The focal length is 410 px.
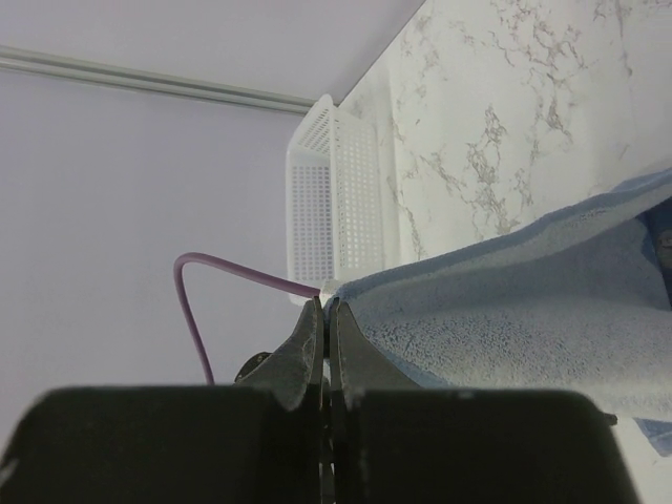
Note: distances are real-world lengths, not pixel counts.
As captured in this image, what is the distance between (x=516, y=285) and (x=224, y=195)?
723 mm

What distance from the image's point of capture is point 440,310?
0.181 meters

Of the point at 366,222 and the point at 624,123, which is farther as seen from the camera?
the point at 366,222

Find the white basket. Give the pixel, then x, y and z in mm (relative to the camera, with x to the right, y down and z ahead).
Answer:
(347, 201), at (21, -85, 673)

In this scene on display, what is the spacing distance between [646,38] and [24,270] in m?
0.880

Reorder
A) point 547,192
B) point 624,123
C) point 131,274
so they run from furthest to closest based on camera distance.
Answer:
point 131,274 > point 547,192 > point 624,123

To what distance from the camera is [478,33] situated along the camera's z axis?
498 millimetres

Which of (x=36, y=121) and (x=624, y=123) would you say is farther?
(x=36, y=121)

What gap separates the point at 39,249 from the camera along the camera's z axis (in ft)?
2.307

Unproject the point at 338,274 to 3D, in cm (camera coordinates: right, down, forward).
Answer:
(0.7, 3.3, 63.4)

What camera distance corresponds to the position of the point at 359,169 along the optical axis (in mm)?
704

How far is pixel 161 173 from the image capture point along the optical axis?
802 mm

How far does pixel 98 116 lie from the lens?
0.769 m

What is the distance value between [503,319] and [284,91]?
2.642ft

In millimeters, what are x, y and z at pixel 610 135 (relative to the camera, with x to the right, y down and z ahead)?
(236, -100, 346)

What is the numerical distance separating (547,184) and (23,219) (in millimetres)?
805

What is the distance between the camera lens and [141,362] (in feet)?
2.424

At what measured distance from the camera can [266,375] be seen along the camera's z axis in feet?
0.269
